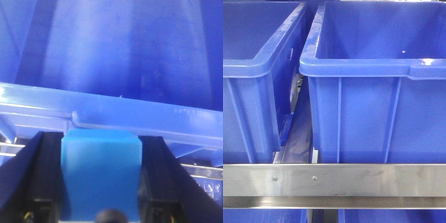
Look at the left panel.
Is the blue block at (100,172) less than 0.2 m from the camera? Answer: Yes
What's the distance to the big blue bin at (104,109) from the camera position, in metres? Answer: 0.159 m from the camera.
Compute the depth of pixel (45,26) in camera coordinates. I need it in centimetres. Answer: Roughly 37.5 cm.
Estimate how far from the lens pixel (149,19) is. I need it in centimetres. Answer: About 42.4 cm.
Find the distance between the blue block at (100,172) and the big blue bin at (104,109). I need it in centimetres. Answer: My estimate is 6.9 cm.
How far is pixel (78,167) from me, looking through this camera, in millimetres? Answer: Looks like 94 mm.
